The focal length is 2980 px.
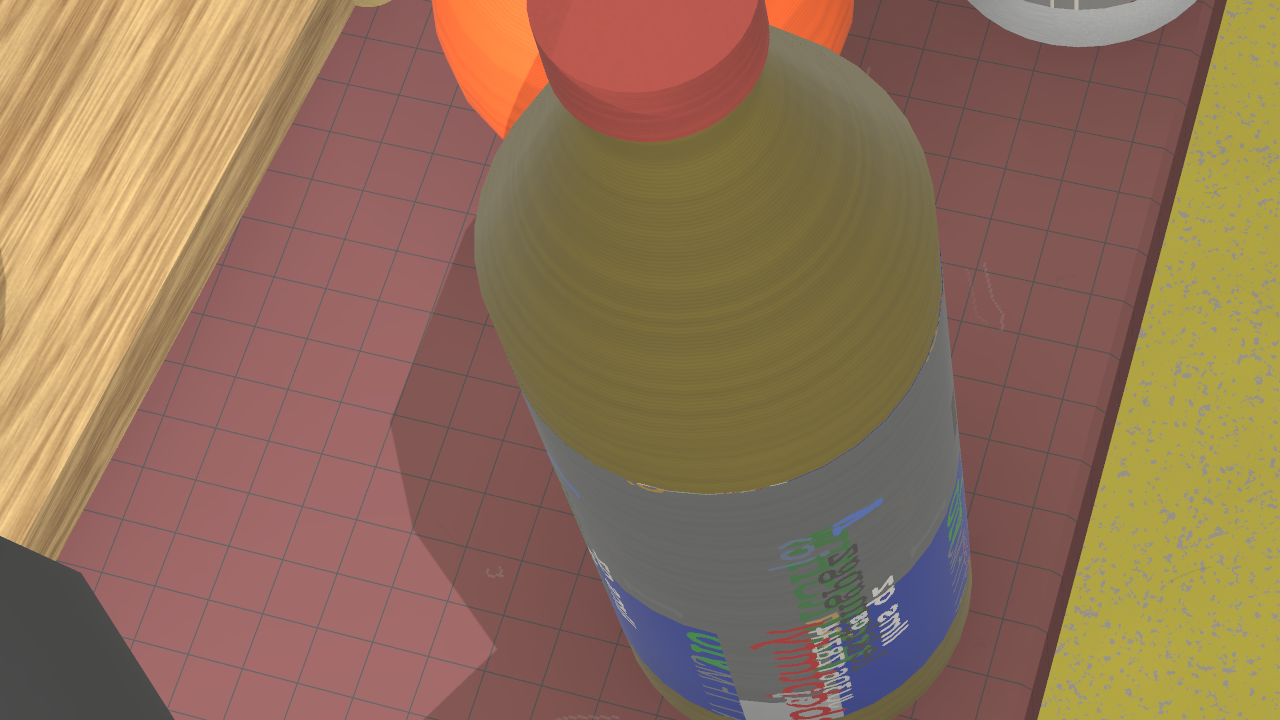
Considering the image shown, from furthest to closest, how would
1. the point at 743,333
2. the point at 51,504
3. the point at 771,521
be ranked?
the point at 51,504, the point at 771,521, the point at 743,333

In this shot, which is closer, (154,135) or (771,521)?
(771,521)

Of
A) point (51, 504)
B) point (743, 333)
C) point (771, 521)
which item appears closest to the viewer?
point (743, 333)

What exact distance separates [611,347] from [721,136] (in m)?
0.040

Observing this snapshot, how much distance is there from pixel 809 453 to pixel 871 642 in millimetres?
90

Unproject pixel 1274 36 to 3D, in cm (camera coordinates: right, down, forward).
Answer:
(29.9, -15.2, 140.1)

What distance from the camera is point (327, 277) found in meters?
0.615

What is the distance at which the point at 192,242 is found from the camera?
1.988 feet

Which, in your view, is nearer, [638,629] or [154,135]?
[638,629]

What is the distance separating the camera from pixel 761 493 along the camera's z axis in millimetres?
444

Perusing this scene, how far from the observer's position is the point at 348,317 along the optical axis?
0.610 metres

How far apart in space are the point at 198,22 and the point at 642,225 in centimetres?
24.8

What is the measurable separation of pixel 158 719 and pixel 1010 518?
0.377 meters

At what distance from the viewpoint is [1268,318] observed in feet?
4.403

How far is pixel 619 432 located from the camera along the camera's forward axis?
0.428 meters

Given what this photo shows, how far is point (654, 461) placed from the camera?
0.434 meters

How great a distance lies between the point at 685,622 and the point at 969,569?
0.078 m

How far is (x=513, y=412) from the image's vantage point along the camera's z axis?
1.956 ft

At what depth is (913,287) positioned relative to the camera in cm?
42.6

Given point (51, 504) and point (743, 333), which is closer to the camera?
point (743, 333)

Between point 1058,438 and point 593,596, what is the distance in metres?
0.095

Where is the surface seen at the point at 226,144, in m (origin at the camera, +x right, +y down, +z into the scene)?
(-0.085, -0.044, 0.611)

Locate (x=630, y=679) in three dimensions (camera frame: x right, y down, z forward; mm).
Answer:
(-2, 61, 570)
